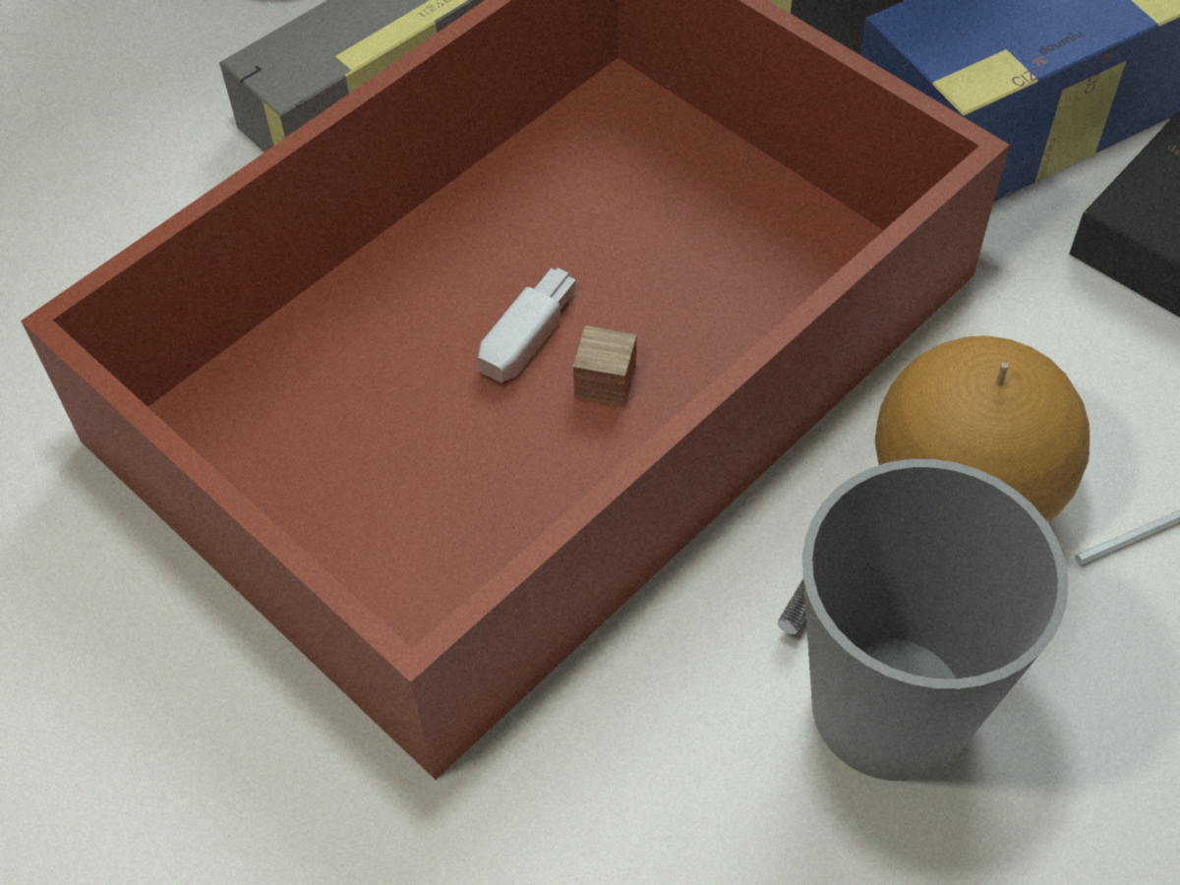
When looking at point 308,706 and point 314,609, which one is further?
point 308,706

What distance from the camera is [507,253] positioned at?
670 millimetres

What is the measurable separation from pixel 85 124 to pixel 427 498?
258 mm

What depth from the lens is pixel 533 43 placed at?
67.8cm

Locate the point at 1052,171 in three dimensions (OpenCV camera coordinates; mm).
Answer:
(197, -115, 690)

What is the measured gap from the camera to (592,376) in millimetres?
613

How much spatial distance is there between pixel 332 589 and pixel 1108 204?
13.80 inches

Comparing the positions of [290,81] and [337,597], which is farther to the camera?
[290,81]

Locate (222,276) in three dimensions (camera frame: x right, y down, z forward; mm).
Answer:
(-140, -63, 617)

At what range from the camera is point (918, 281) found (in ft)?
2.015

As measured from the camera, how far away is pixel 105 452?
0.601 m

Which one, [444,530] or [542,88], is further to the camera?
[542,88]

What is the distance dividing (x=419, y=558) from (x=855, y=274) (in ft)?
0.609

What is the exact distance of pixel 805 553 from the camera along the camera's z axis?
0.481 meters

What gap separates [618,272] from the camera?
2.173 ft

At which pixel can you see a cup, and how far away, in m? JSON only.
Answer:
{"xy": [923, 610], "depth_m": 0.550}

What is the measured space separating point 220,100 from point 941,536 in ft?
1.287

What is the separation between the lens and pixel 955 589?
21.02 inches
